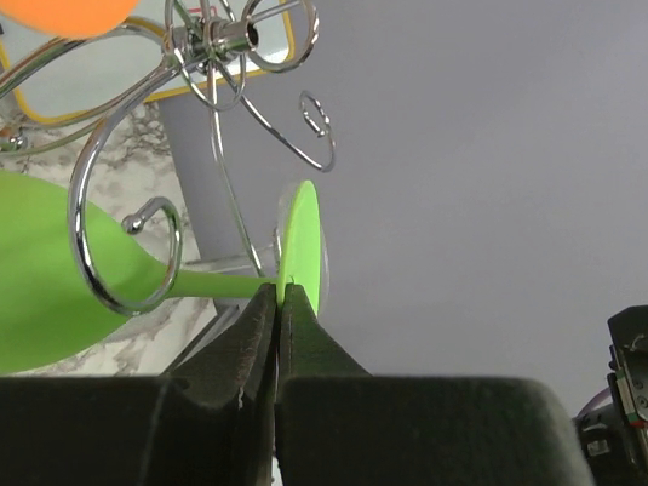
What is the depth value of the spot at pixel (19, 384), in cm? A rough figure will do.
3 centimetres

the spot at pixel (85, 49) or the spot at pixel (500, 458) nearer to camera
the spot at pixel (500, 458)

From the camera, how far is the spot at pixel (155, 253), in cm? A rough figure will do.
64 centimetres

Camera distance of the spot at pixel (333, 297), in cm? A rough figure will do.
75 centimetres

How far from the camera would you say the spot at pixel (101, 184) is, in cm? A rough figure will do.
56 centimetres

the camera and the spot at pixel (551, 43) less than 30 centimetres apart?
no

